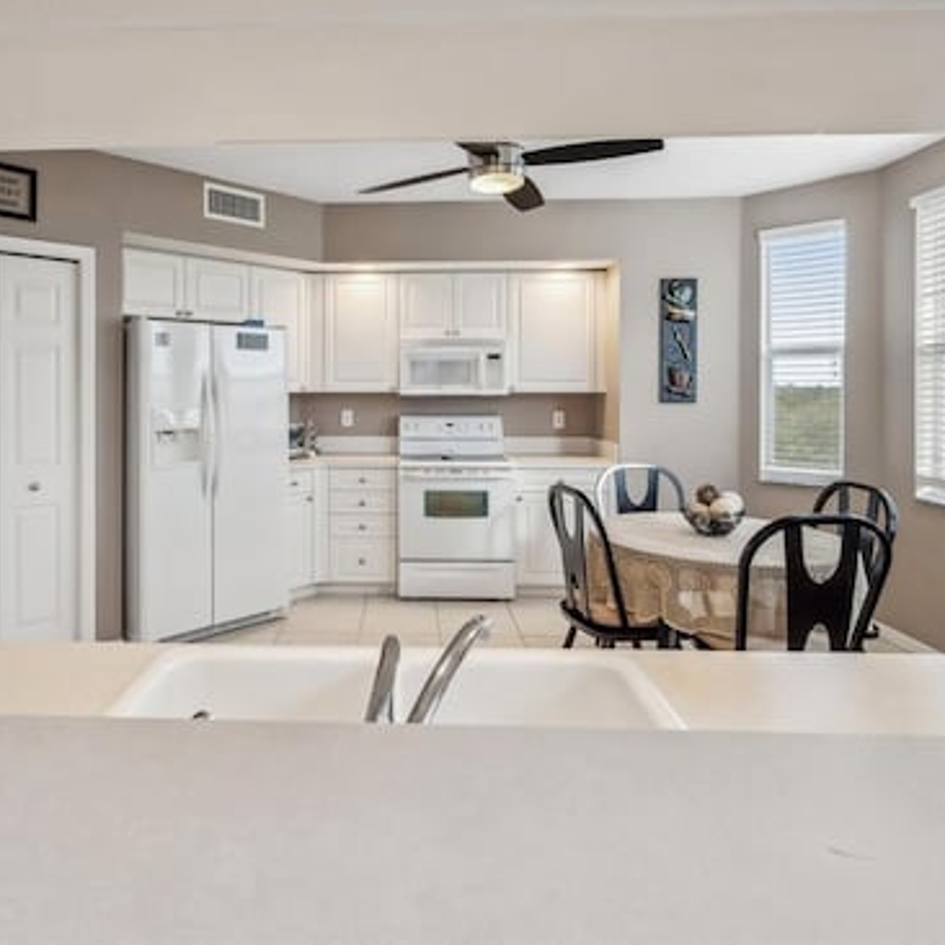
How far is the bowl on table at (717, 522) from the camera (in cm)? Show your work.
Edge pixels: (685, 517), (741, 520)
Actual span ≈ 21.8 cm
Span in pixels = √((741 − 685)² + (520 − 517)²) = 56 px
Focal length ≈ 670 px
Depth = focal length × actual span / span in pixels = 670 × 21.8 / 56 = 260.8 cm
